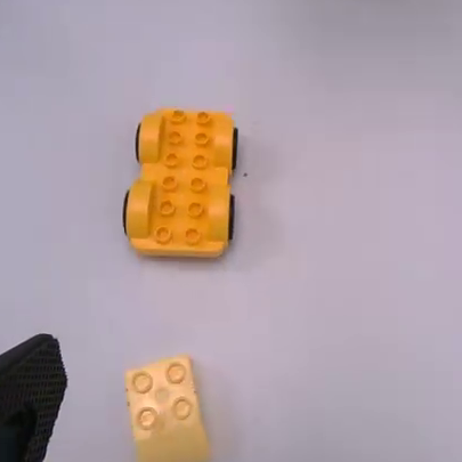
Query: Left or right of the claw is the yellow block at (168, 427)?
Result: Left, no doubt.
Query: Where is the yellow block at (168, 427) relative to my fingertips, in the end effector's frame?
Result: Go 5.0 centimetres to the left, 11.9 centimetres down and 7.1 centimetres forward.
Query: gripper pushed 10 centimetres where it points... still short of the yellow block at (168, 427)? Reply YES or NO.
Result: NO
